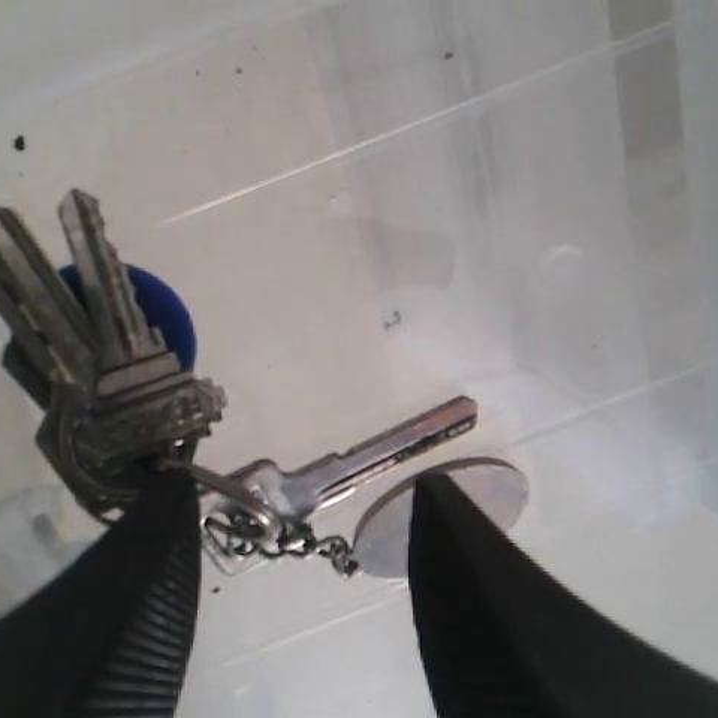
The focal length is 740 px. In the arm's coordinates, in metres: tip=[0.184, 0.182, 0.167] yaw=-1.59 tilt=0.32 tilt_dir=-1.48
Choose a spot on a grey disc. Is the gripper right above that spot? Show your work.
Grey disc: at (495, 494)
Spot straight below the gripper: (166, 276)
Gap right in the image ≈ 0.149 m
Gap up in the image ≈ -0.113 m
Image right, in the arm's axes = (cos(yaw), sin(yaw)) = (cos(-1.59), sin(-1.59)) = (-0.019, -1.000)
Image up, in the arm's axes = (-sin(yaw), cos(yaw)) = (1.000, -0.019)
Move = gap right × image right + gap up × image up = 0.149 × (-0.019, -1.000) + (-0.113) × (1.000, -0.019) = (-0.116, -0.147) m
Target = tip + move = (0.184, 0.182) + (-0.116, -0.147) = (0.068, 0.035) m
Distance to move = √((-0.116)² + (-0.147)²) = 0.187 m
Lined up (within 0.02 m)? 0.187 ≥ 0.02, so no
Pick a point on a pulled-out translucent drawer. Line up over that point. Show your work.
Pulled-out translucent drawer: at (510, 208)
Spot straight below the gripper: (166, 276)
Gap right in the image ≈ 0.142 m
Gap up in the image ≈ 0.021 m
Image right, in the arm's axes = (cos(yaw), sin(yaw)) = (cos(-1.59), sin(-1.59)) = (-0.019, -1.000)
Image up, in the arm's axes = (-sin(yaw), cos(yaw)) = (1.000, -0.019)
Move = gap right × image right + gap up × image up = 0.142 × (-0.019, -1.000) + 0.021 × (1.000, -0.019) = (0.018, -0.142) m
Target = tip + move = (0.184, 0.182) + (0.018, -0.142) = (0.202, 0.040) m
Distance to move = √(0.018² + (-0.142)²) = 0.143 m
Lined up before the move (within 0.02 m)? 0.143 ≥ 0.02, so no
